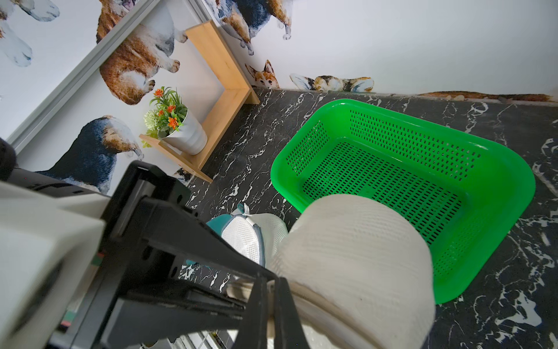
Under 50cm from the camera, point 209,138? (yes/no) no
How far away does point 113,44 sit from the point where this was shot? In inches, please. 21.4in
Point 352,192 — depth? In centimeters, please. 45.7cm
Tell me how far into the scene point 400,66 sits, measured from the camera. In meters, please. 0.495m
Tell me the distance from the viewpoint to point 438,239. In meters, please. 0.350m
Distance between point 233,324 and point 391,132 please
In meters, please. 0.451m
